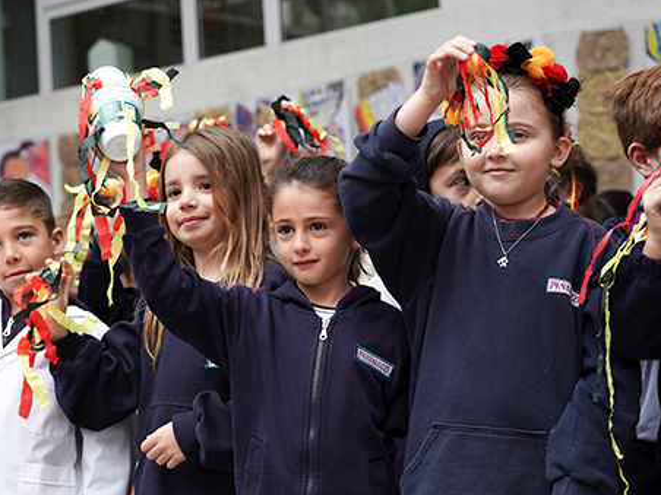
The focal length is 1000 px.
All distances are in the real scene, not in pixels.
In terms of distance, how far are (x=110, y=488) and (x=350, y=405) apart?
86 cm

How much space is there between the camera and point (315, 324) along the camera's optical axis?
243 centimetres

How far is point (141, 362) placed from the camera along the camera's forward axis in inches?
111

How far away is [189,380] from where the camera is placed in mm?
2628

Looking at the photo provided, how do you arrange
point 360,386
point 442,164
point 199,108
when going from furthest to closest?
1. point 199,108
2. point 442,164
3. point 360,386

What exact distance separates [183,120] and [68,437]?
4.00m

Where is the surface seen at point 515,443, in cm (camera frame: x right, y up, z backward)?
(37, -39, -200)

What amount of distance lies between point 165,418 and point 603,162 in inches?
117

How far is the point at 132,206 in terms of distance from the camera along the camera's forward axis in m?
2.18

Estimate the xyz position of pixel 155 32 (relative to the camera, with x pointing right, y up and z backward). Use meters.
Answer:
(-1.24, 1.53, -7.08)

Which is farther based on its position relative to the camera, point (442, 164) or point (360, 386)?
point (442, 164)

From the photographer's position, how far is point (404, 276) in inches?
87.7

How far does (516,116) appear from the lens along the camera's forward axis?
2.18 metres

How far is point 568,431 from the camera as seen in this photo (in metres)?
1.97

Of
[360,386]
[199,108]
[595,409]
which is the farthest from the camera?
[199,108]

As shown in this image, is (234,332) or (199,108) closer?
(234,332)

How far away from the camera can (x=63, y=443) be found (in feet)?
9.15

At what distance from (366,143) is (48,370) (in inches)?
49.5

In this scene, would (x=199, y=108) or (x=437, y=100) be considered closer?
(x=437, y=100)

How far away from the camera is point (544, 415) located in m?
2.01

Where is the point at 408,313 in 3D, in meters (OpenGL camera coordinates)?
(0.18, -0.15, -2.28)

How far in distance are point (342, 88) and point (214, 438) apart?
12.2ft

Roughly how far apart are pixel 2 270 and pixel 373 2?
3738mm
